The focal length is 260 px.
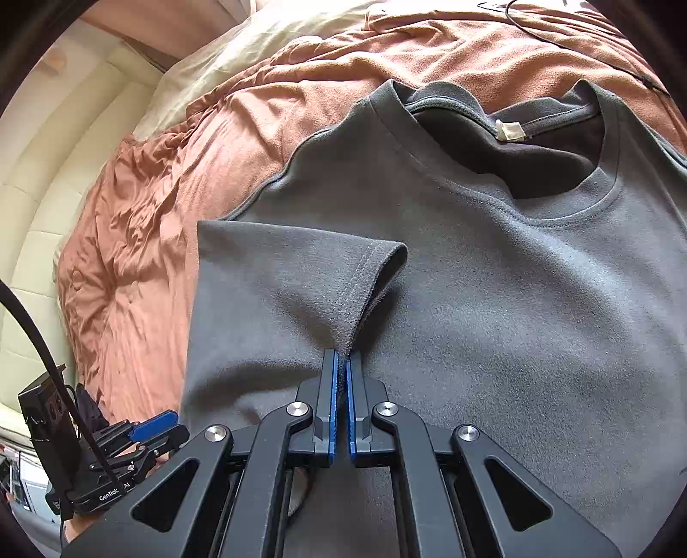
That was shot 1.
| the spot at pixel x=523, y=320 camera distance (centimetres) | 10 |
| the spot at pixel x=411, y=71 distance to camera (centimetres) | 17 |
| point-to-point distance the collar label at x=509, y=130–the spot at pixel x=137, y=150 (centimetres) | 80 |
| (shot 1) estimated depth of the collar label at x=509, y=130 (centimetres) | 11 |
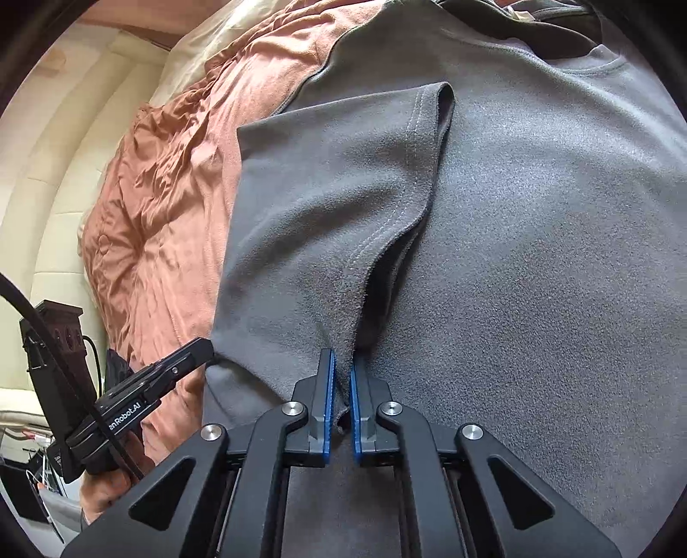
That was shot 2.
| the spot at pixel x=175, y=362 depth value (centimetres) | 16 |
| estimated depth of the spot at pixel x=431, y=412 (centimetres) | 9 |
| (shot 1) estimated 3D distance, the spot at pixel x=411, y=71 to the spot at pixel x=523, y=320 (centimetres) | 22 |
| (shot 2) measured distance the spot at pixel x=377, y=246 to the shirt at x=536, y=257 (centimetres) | 6 |
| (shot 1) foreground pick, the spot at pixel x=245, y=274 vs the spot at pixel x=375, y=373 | spot at pixel x=375, y=373 |
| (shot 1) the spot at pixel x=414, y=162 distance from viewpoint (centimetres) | 13 |
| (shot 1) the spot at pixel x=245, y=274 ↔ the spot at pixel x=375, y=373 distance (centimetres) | 10 |
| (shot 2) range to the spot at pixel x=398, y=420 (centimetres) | 7 |
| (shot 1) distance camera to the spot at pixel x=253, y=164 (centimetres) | 24 |
